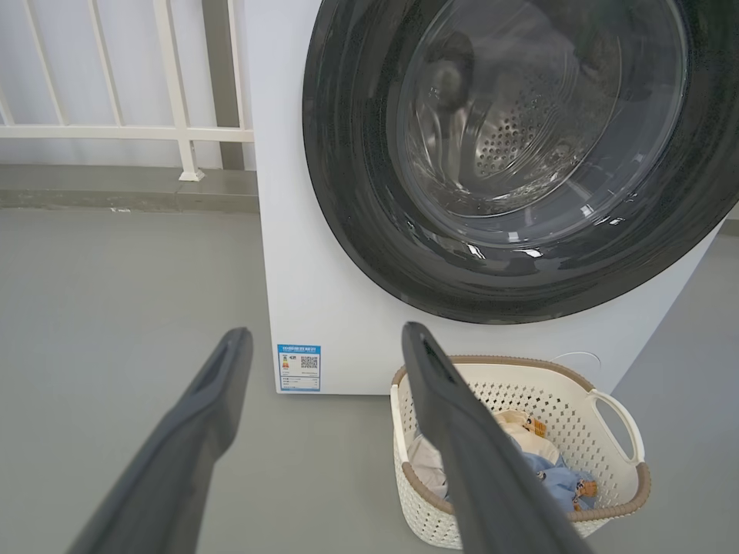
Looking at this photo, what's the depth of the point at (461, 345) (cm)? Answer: 57.9 centimeters
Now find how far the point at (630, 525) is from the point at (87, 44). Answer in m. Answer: 1.577 meters
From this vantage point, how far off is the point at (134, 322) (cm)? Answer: 74.4 centimeters
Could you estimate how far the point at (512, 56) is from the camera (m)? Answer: 0.404 meters
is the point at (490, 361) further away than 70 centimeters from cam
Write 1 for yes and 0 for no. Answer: 0
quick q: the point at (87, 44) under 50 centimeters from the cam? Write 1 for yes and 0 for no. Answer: 0
